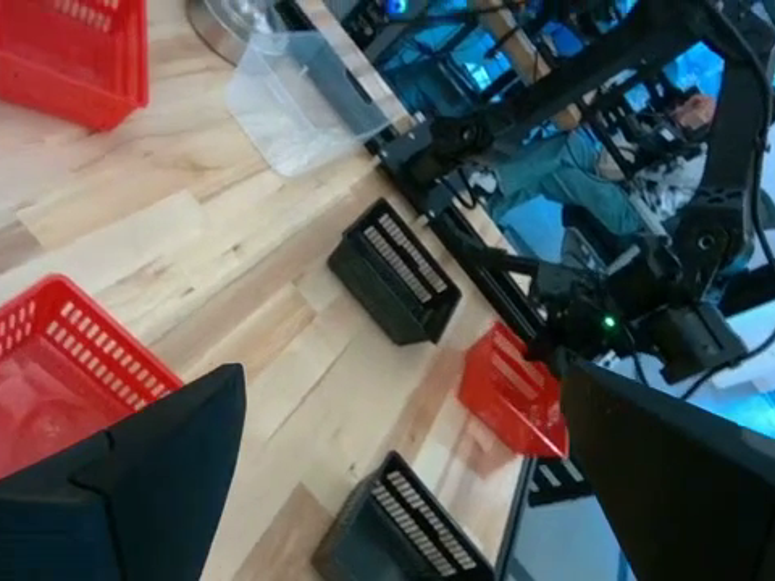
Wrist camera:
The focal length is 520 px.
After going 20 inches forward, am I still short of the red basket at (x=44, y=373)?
nope
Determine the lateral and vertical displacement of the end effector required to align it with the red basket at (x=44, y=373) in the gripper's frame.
left by 8.5 inches; down by 4.3 inches
